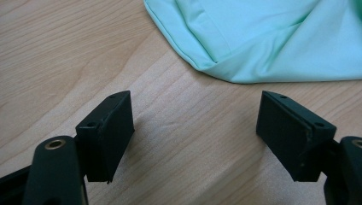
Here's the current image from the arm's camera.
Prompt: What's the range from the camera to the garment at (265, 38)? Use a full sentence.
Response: From where the picture was taken, the garment at (265, 38) is about 12.3 centimeters away.

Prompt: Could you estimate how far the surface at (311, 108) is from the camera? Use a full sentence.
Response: The distance from the camera to the surface at (311, 108) is 11.0 centimeters.

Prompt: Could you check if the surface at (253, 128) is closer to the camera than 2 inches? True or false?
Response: False

